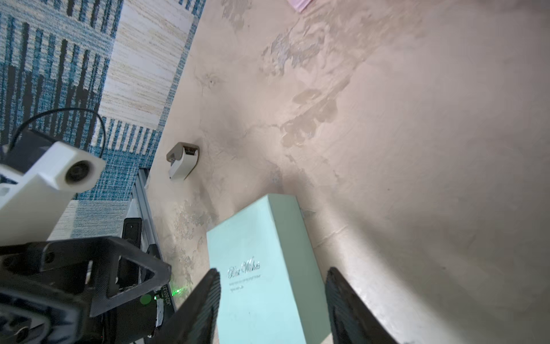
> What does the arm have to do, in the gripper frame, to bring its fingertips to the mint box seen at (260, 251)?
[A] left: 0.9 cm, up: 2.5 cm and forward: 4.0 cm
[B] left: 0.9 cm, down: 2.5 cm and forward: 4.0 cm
[B]
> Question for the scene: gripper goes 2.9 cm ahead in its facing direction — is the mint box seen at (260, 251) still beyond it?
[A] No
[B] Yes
[B]
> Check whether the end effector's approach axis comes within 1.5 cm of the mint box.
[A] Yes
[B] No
[B]
